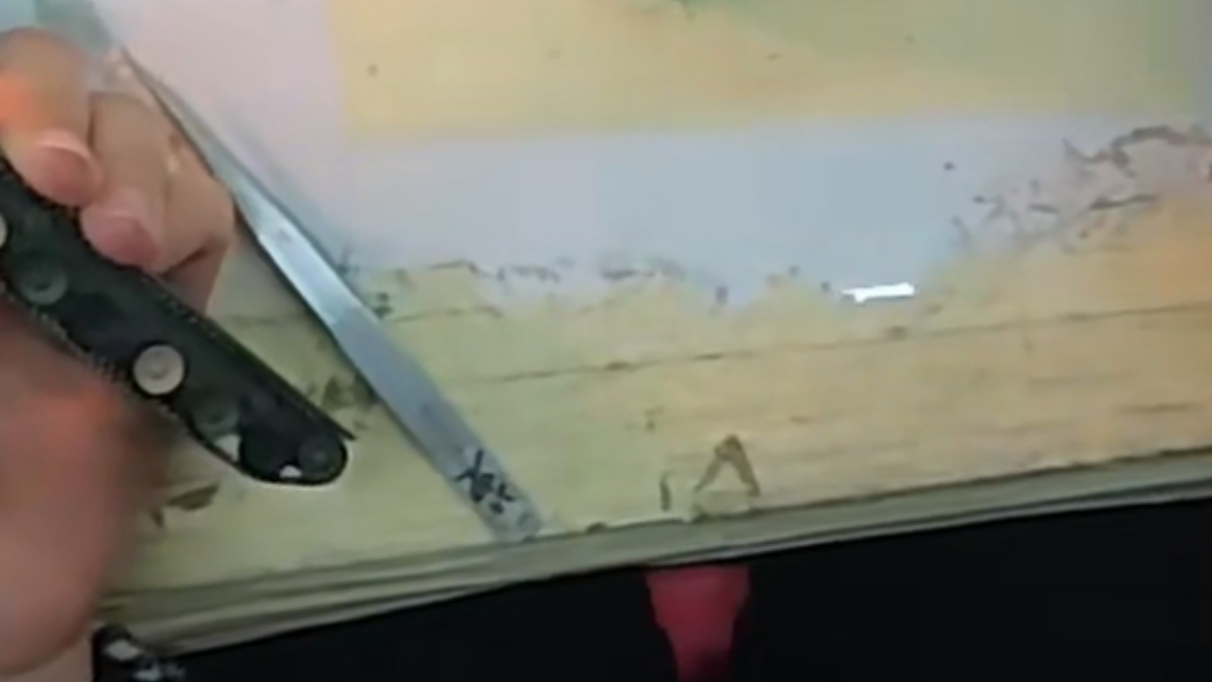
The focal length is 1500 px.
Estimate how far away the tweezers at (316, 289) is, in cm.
31.5
